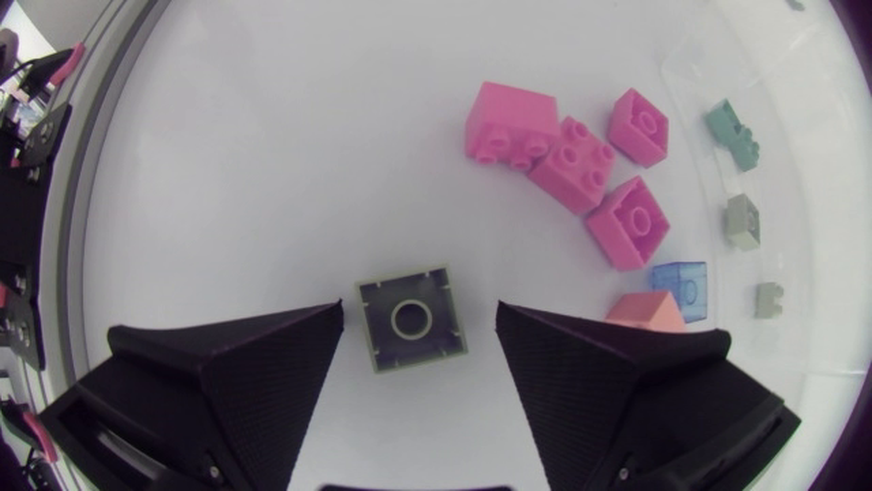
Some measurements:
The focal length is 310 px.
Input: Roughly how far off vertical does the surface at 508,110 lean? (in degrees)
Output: 89 deg
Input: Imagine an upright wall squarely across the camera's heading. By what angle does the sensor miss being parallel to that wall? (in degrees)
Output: 78 deg
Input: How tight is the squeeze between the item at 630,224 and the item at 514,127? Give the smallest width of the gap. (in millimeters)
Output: 33 millimeters
